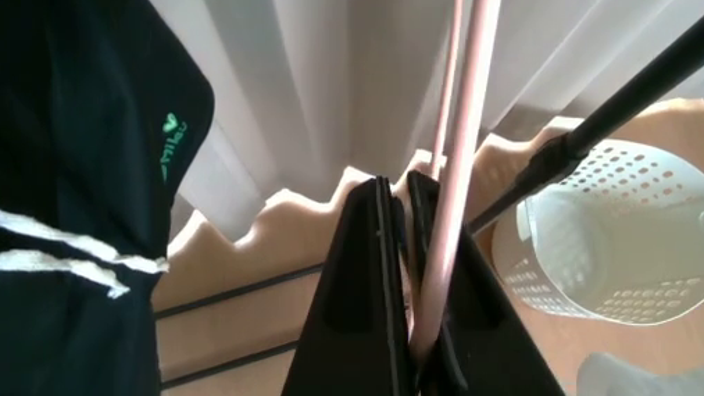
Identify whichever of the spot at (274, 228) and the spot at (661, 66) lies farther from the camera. the spot at (274, 228)
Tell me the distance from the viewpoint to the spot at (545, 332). 112.4 centimeters
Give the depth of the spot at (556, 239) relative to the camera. 116.6 centimeters
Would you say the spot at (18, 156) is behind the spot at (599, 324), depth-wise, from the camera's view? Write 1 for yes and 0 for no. 0
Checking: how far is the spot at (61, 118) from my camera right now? 31.0 centimeters
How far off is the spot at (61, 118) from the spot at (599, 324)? 122.3 centimeters
